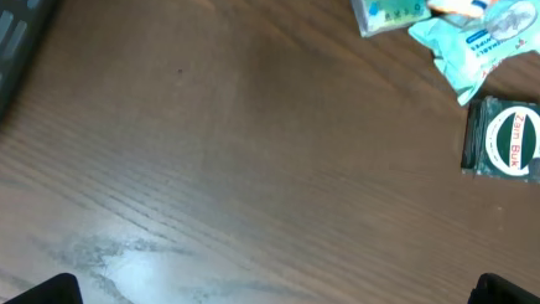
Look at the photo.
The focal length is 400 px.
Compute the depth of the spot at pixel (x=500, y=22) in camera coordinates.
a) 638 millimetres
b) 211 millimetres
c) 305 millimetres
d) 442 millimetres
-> c) 305 millimetres
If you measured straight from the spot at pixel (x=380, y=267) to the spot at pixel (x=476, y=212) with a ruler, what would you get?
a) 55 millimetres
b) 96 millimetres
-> b) 96 millimetres
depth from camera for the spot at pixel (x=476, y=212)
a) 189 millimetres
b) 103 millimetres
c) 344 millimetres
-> c) 344 millimetres
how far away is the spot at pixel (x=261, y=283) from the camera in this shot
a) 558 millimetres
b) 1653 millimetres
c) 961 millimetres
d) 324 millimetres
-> d) 324 millimetres
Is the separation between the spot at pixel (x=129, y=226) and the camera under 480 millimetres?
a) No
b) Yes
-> b) Yes
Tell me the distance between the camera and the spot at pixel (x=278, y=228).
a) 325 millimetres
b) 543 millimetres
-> a) 325 millimetres
